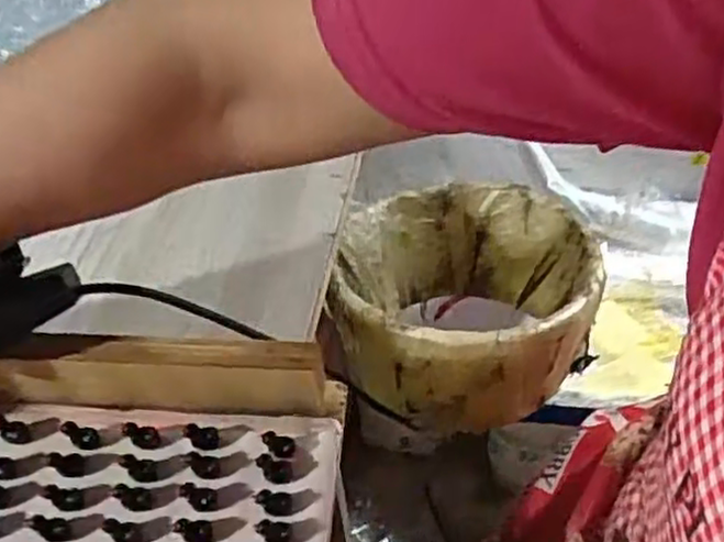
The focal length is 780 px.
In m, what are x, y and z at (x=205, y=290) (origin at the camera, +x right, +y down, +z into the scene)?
(-0.093, 0.014, 0.492)

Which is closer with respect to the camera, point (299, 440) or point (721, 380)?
point (721, 380)

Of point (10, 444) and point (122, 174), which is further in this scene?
point (10, 444)

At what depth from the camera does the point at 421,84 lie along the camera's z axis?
25.5 centimetres

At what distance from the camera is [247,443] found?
0.393 meters

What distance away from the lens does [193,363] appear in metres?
0.383

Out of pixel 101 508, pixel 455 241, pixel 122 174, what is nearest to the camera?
pixel 122 174

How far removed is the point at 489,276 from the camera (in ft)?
2.037

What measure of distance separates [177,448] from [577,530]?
226 millimetres

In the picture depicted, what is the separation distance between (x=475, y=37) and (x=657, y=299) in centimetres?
106.9

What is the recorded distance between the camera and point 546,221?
56.8 cm

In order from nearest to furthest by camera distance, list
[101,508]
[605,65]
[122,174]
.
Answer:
[605,65]
[122,174]
[101,508]

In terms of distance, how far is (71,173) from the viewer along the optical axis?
314 mm

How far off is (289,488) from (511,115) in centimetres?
20.9

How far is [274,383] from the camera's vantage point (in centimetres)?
38.5

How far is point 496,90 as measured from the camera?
0.252m

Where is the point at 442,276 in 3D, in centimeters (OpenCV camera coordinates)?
(6.4, 0.6, 61.3)

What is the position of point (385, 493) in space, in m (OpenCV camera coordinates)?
(0.034, 0.324, 1.111)

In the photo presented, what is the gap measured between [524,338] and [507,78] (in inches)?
9.12

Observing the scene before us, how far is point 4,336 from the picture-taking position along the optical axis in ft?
1.269

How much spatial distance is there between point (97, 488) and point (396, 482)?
2.554 feet

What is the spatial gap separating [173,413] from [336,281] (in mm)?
142

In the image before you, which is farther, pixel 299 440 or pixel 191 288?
pixel 191 288
